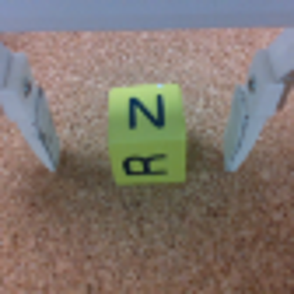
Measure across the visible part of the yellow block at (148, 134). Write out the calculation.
Real size ≈ 3.1 cm
Endpoints: (110, 134), (183, 134)
Apparent size = 183 - 110 = 73 px
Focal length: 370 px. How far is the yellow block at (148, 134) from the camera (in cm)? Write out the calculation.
Depth = focal length · real size / apparent size = 370 · 3.1 / 73 = 15.7 cm
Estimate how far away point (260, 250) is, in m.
0.152
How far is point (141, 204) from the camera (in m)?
0.167
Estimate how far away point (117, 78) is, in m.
0.216
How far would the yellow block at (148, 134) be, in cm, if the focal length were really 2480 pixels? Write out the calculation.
Depth = focal length · real size / apparent size = 2480 · 3.1 / 73 = 105.3 cm
